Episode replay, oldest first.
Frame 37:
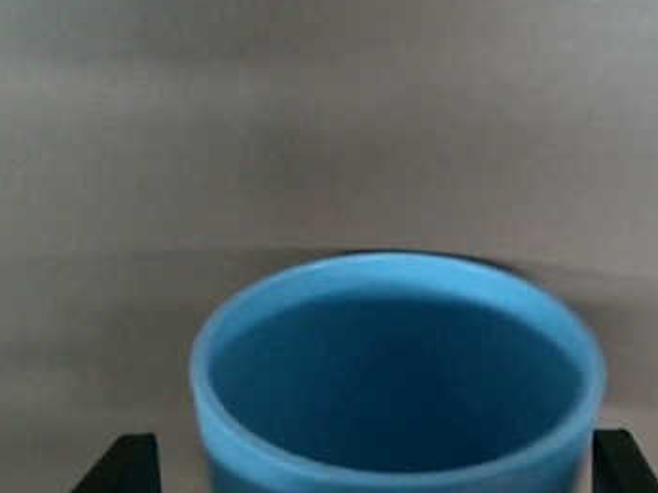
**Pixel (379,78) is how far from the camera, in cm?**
15.7 cm

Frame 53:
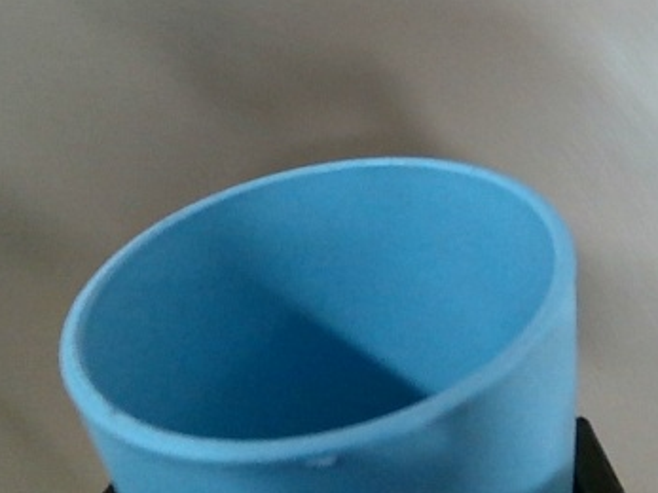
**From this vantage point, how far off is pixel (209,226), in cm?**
14.1 cm

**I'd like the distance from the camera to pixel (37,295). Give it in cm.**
24.2 cm

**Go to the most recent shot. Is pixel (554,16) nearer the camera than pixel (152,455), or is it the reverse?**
pixel (152,455)

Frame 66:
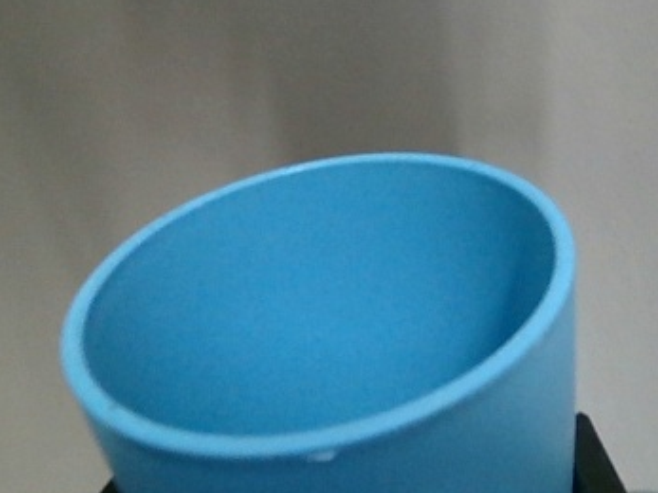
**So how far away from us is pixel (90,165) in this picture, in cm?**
27.8 cm

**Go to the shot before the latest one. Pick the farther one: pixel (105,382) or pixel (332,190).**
pixel (332,190)

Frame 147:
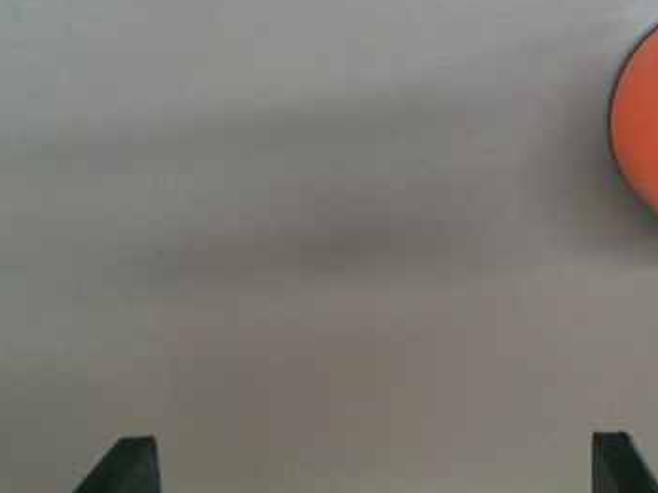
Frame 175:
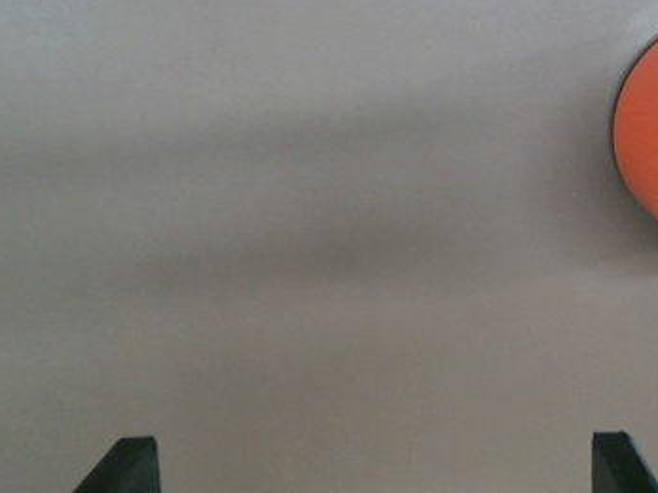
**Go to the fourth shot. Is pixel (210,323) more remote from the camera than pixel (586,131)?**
yes

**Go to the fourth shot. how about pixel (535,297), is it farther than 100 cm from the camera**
no

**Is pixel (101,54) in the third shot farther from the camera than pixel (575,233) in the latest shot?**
no

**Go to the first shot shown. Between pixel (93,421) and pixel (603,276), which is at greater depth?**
pixel (93,421)

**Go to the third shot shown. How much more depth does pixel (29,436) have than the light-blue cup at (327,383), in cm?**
14.4 cm

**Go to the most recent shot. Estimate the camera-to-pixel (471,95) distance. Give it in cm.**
59.0 cm

